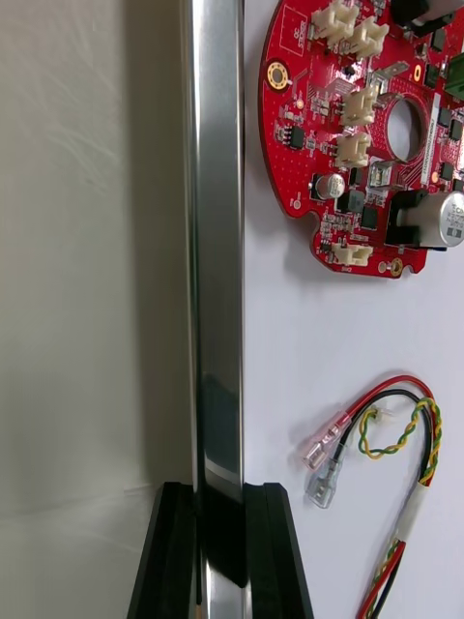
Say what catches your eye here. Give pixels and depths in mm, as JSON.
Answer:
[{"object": "round red circuit board", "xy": [367, 145], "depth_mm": 116}]

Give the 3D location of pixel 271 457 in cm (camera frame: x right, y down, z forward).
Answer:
(1.6, 5.2, 13.2)

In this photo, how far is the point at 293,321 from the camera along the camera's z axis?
0.127 meters

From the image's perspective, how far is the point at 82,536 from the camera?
4.20 inches

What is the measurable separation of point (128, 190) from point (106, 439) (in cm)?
6.7

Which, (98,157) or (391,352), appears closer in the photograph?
(98,157)

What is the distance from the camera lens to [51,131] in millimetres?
88

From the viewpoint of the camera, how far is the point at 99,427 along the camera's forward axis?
0.104 m

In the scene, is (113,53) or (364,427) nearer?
(113,53)

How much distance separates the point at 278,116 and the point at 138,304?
0.215 feet

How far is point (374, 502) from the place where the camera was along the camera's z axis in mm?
158

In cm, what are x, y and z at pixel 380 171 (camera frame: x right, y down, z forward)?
(5.1, -4.5, 12.4)

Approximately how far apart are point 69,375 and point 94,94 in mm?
69

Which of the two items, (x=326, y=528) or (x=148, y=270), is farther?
(x=326, y=528)

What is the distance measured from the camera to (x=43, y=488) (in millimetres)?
99

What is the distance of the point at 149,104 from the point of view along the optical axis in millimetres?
96

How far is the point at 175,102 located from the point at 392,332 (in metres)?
0.110

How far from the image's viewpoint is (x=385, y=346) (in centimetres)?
14.4
